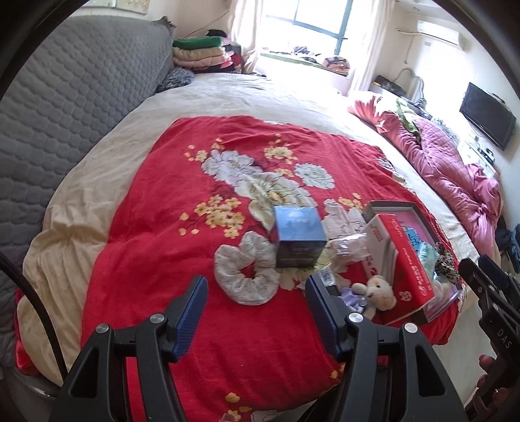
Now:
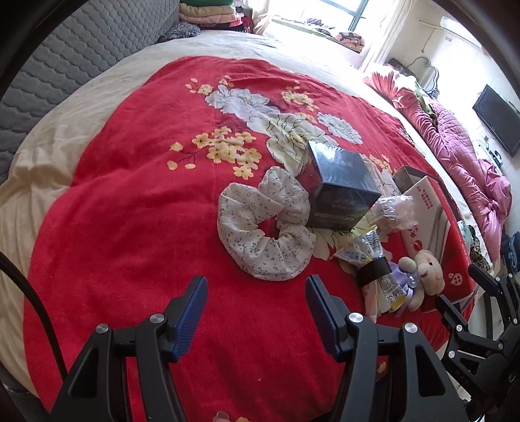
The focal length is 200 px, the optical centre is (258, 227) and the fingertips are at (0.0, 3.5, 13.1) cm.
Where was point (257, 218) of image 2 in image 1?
[239, 267]
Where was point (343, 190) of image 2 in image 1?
[297, 242]
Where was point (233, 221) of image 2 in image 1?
[223, 269]
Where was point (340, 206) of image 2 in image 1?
[297, 252]
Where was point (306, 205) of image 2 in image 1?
[272, 255]
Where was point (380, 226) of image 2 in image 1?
[337, 261]
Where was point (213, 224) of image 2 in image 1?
[212, 272]
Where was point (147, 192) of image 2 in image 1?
[168, 252]
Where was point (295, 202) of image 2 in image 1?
[264, 253]
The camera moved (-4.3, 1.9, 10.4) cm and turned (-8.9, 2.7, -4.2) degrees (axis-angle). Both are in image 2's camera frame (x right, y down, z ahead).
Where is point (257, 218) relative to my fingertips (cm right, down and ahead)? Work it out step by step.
Match in image 1: (239, 267)
Lens distortion: small
With the camera's turn undone = (239, 267) rotated by (8.9, -2.7, 4.2) degrees = (228, 234)
Shift in x = 228 − 257 = -29 px
Pixels from centre = 228 − 258 = -30 px
Depth = (focal length × move right − pixels from centre × move ahead) ÷ shift = (200 × (-4.3) − (-30) × 10.4) ÷ (-29) = (-860 − (-312)) ÷ (-29) = -548 ÷ (-29) = 18.9 cm
Right of the camera = (x − centre x) × depth ÷ focal length = (257 − 258) × 18.9 ÷ 200 = -0.1 cm
Down from the camera = (y − centre y) × depth ÷ focal length = (218 − 227) × 18.9 ÷ 200 = -0.9 cm
Offset = (right, down, depth) − fingertips = (-0.1, -0.9, 18.9) − (0.0, 3.5, 13.1) = (-0.1, -4.4, 5.8) cm
Would closing now pinch that exact spot? no
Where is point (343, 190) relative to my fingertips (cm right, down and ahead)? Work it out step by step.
Match in image 1: (297, 242)
Lens distortion: too large to triangulate
Depth by eye ≈ 17.9 cm
Right of the camera ≈ 8.3 cm
Down from the camera ≈ -3.6 cm
Offset = (right, down, depth) − fingertips = (8.3, -3.6, 17.9) − (0.0, 3.5, 13.1) = (8.3, -7.1, 4.8) cm
Would closing now pinch that exact spot? no
